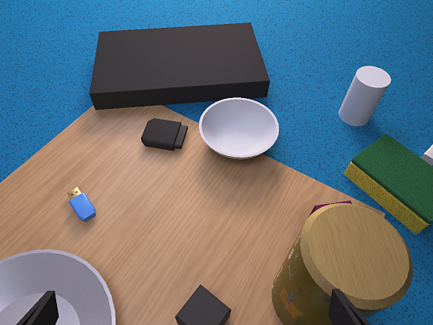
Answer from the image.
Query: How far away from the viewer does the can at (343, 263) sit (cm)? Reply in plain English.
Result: Roughly 19.4 centimeters.
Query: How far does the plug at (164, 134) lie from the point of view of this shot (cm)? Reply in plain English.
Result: Roughly 39.2 centimeters.
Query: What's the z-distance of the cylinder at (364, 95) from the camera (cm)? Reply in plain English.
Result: 38.6 centimeters.
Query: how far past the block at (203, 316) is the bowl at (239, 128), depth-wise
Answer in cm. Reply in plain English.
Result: 15.3 centimeters, approximately.
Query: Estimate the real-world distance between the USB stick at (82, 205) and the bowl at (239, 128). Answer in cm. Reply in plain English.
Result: Roughly 20.3 centimeters in a straight line.
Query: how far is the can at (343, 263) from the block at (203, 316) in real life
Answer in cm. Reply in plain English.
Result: Looks like 12.3 centimeters.
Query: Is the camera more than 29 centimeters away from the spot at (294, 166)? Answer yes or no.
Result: Yes
